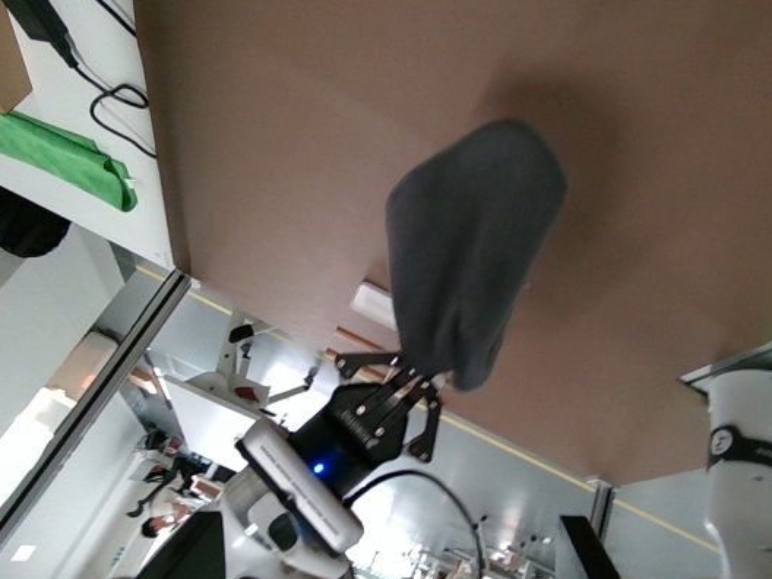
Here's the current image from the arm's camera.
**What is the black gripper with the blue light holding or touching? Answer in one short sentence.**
It is holding a dark gray cloth.

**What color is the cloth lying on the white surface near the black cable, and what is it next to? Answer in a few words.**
Green, next to a cardboard box

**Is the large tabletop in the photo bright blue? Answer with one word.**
No

**teleop check: sideways distance from claw to the towel located at (474, 244)?**
2.2 in right

